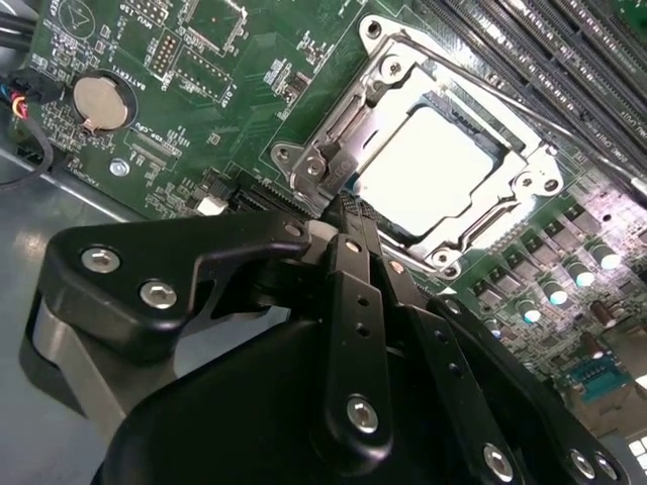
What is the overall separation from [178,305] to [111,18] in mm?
121

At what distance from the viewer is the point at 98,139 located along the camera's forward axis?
0.530 ft

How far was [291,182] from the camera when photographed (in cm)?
16.3

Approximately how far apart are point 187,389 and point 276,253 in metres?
0.05

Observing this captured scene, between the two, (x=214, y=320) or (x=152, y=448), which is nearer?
(x=152, y=448)

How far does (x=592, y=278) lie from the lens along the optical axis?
0.576 feet

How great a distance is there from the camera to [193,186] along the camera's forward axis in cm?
17.1

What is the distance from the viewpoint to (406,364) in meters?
0.09

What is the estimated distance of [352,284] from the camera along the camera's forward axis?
0.10m

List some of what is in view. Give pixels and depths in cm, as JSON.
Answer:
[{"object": "smooth cpu", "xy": [430, 167], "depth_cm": 15.2}, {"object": "cpu cover", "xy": [399, 96], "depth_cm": 13.9}]

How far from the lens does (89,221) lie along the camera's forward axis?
0.541 feet

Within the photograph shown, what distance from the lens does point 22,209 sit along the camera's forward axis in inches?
5.96

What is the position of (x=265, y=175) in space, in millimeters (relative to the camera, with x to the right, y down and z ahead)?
(-23, -27, 166)

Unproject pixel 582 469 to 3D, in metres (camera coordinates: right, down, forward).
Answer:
(0.049, 0.043, 0.075)

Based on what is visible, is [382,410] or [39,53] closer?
[382,410]

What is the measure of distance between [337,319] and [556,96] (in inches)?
4.80

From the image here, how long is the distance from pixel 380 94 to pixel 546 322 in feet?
0.48
